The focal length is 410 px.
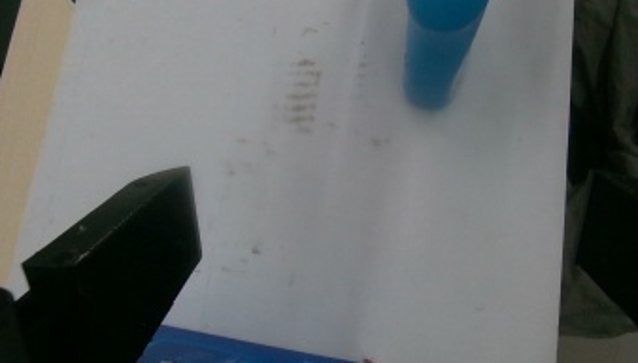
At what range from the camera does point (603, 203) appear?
8.0cm

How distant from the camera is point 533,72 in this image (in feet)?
1.130

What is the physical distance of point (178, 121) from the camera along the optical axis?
402mm

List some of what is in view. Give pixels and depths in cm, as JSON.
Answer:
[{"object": "bottle", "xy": [444, 29], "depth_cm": 22.1}]

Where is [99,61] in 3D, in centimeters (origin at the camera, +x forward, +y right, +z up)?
(43.0, -22.7, 12.4)

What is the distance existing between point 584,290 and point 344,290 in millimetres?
262

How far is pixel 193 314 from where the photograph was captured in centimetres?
36.9

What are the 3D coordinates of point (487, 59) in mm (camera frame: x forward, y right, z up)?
(354, 151, 109)

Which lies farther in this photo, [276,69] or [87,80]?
[87,80]

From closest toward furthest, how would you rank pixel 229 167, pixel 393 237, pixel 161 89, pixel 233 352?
pixel 233 352
pixel 393 237
pixel 229 167
pixel 161 89

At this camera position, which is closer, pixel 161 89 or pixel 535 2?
pixel 535 2

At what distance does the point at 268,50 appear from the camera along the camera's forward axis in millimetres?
395

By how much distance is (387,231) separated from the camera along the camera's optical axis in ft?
1.142

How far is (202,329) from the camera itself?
366mm

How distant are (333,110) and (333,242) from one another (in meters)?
0.119

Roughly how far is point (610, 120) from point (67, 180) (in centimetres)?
58.5

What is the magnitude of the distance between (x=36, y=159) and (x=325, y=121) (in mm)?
311

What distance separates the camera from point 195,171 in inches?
15.36
